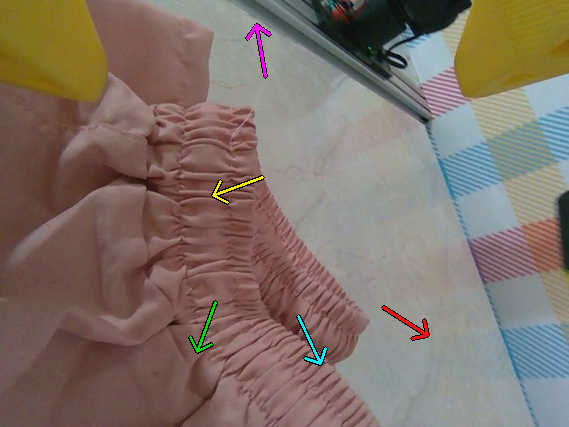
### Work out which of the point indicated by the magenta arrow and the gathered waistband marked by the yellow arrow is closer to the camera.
The gathered waistband marked by the yellow arrow.

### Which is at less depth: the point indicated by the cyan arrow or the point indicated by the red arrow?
The point indicated by the cyan arrow.

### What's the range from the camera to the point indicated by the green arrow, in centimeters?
11.7 cm.

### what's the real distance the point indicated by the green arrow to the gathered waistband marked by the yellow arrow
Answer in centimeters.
5.4 cm.

